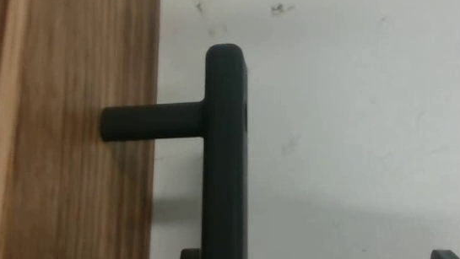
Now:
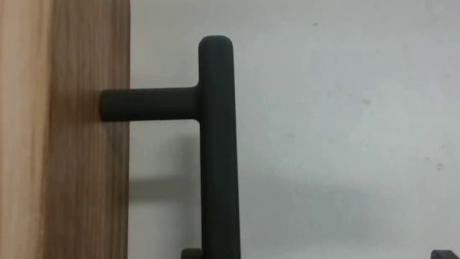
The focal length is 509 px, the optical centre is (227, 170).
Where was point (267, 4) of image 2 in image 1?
out of view
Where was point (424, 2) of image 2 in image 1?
out of view
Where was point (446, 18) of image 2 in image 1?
out of view
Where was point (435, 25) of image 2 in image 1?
out of view
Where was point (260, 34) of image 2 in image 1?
out of view
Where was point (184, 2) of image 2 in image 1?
out of view
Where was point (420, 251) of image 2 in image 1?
out of view
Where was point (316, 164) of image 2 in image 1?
out of view
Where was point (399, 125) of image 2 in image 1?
out of view
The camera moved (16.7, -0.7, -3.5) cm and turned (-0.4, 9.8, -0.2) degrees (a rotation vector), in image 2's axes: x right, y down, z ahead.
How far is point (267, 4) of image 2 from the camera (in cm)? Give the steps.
In image 1: out of view, so can't triangulate
Estimated depth ≈ 30.1 cm
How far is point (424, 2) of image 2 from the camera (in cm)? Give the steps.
In image 1: out of view, so can't triangulate
Estimated depth ≈ 29.6 cm
